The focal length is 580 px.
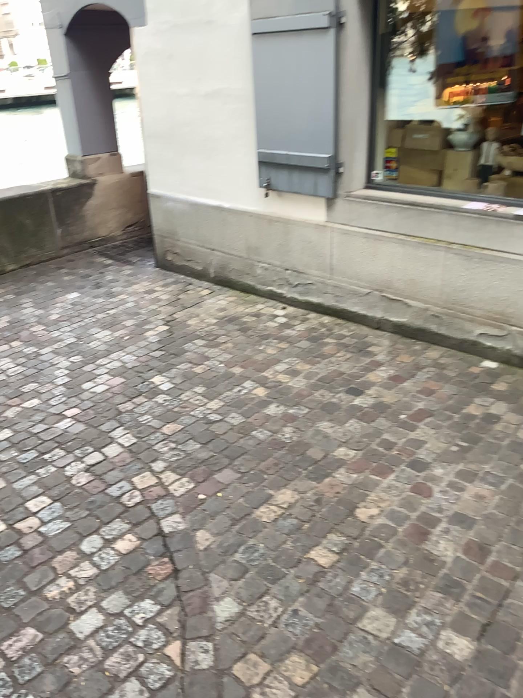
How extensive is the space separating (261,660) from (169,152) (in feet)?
13.3

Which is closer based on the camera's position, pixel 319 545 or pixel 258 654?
pixel 258 654

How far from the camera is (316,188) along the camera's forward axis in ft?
12.5

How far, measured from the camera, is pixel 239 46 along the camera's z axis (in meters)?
3.90

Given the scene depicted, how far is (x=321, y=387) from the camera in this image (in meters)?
3.22

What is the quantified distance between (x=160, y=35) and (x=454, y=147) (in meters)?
2.42

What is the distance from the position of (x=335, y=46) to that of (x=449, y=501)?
8.55 feet

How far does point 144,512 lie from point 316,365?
150 centimetres

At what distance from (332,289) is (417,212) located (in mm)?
828

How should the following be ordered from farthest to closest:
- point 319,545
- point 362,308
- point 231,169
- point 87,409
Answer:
point 231,169 > point 362,308 > point 87,409 > point 319,545

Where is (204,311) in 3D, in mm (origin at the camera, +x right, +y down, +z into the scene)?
(-429, -234, 4438)

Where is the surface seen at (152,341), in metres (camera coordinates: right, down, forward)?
(-0.74, 0.00, 3.98)

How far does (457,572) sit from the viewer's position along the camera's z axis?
6.35ft

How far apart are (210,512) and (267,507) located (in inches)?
9.0

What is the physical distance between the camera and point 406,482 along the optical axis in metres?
2.41

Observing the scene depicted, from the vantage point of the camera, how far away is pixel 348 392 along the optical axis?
10.3ft

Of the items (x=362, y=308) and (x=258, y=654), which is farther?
(x=362, y=308)

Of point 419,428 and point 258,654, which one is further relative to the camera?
point 419,428

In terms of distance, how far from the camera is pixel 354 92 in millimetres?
3613

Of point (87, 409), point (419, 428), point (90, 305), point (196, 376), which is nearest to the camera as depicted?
point (419, 428)

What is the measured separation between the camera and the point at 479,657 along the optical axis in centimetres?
164

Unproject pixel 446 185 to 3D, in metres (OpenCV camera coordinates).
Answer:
(1.22, -1.02, 3.78)

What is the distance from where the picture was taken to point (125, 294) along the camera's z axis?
192 inches
